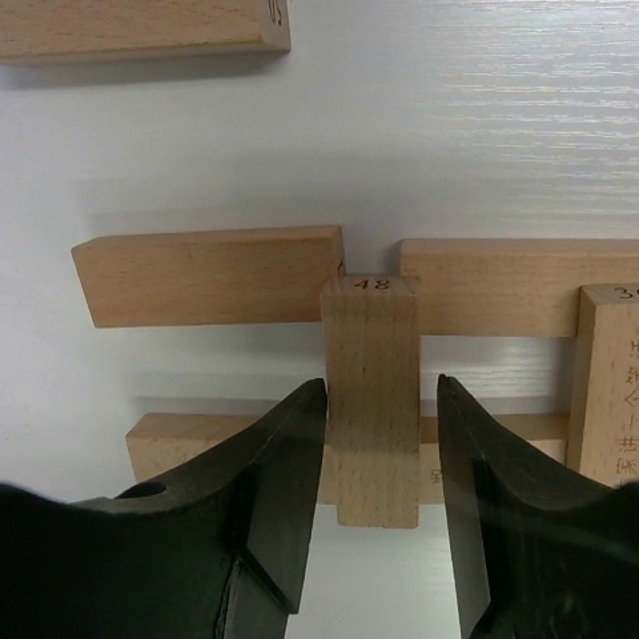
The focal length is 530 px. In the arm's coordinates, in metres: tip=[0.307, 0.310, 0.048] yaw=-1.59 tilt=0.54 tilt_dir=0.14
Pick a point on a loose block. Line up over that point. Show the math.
Loose block: pixel (117, 33)
Where the gripper would land: (380, 391)
Gap right in the image ≈ -0.055 m
Gap up in the image ≈ 0.090 m
Image right, in the arm's axes = (cos(yaw), sin(yaw)) = (cos(-1.59), sin(-1.59)) = (-0.019, -1.000)
Image up, in the arm's axes = (-sin(yaw), cos(yaw)) = (1.000, -0.019)
Move = gap right × image right + gap up × image up = -0.055 × (-0.019, -1.000) + 0.090 × (1.000, -0.019) = (0.091, 0.053) m
Goal = tip + move = (0.307, 0.310) + (0.091, 0.053) = (0.398, 0.363) m
Length of the move = √(0.091² + 0.053²) = 0.105 m
Already lined up (within 0.02 m)? 0.105 ≥ 0.02, so no
